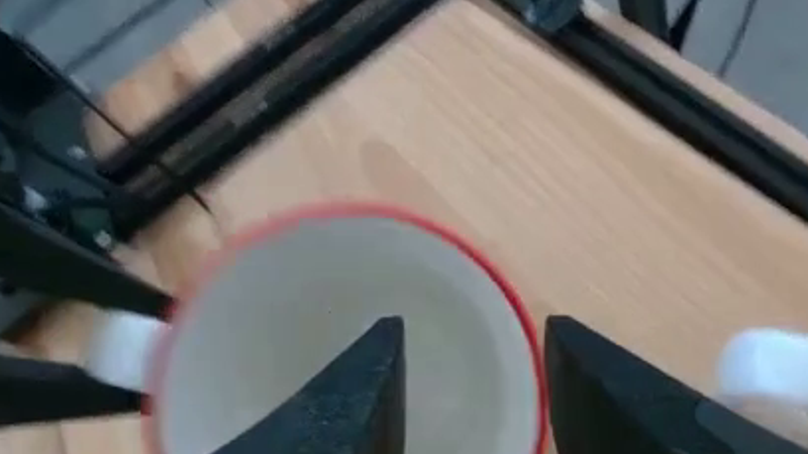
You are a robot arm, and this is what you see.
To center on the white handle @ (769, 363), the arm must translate right.
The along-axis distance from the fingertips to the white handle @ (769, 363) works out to 29 mm.
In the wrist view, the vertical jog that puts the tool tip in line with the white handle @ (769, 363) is 23 mm down.
